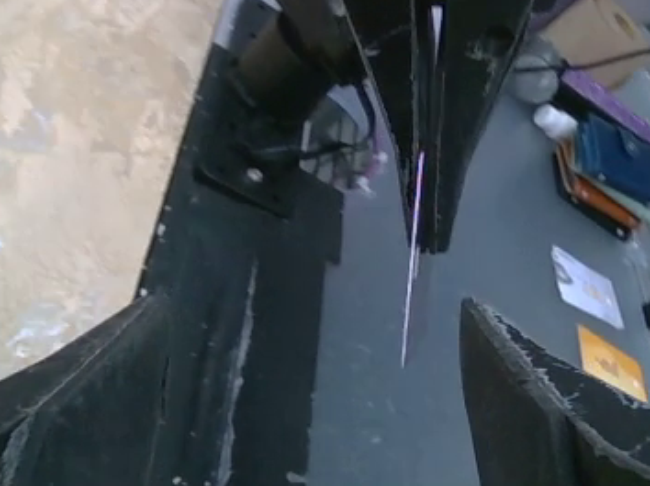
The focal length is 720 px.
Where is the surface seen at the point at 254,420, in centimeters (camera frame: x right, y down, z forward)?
(-3.6, 9.2, 37.9)

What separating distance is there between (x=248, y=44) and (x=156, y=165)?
145 mm

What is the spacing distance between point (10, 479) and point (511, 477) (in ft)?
0.21

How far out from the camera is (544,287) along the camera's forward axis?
630 mm

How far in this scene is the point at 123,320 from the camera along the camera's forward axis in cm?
12.8

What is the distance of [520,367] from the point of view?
10.3cm

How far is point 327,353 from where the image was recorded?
434 mm

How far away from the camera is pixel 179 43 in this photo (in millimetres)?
496

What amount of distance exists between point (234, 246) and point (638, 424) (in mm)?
359

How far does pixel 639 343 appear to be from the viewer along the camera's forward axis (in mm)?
685

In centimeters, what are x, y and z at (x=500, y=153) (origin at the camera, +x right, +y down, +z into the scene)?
(17.5, -9.0, 70.4)

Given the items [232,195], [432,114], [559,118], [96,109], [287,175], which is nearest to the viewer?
[432,114]

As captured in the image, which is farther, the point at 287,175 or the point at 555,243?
the point at 555,243

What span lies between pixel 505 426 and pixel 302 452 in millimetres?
296

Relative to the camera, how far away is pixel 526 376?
9.9 centimetres

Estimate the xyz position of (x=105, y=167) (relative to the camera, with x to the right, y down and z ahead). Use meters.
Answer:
(-0.123, -0.043, 0.405)

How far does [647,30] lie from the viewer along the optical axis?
0.89 m

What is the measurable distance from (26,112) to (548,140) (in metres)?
0.58

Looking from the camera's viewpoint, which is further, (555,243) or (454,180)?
(555,243)

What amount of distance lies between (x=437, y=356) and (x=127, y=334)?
0.39 m

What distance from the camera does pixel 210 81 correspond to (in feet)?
1.60

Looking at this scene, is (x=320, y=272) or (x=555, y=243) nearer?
(x=320, y=272)

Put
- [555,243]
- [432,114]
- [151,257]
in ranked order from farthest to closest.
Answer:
1. [555,243]
2. [151,257]
3. [432,114]
